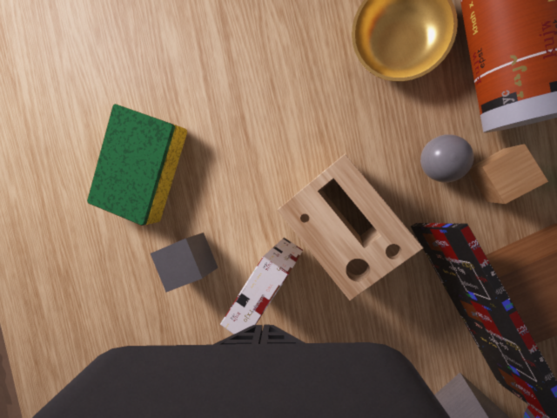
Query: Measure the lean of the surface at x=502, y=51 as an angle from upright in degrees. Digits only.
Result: 46
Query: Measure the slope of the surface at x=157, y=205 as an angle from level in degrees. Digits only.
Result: 89
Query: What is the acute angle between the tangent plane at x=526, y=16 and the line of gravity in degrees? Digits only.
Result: 75
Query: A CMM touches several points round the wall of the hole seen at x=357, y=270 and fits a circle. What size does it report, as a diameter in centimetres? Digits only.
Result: 2.0
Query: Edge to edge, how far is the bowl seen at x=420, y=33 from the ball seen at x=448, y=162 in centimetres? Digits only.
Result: 5.5
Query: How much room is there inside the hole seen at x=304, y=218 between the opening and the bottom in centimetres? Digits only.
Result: 0.6
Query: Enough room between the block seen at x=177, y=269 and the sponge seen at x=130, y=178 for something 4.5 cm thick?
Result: No
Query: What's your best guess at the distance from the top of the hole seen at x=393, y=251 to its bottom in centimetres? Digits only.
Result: 1.2
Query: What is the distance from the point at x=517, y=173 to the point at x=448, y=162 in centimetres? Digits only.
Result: 5.6
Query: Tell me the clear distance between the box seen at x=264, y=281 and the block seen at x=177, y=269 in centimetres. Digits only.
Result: 4.4
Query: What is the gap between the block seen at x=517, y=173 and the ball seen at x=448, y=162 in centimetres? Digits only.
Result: 0.5
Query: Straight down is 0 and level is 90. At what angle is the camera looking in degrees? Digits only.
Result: 12
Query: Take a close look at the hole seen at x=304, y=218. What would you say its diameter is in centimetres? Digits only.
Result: 0.8
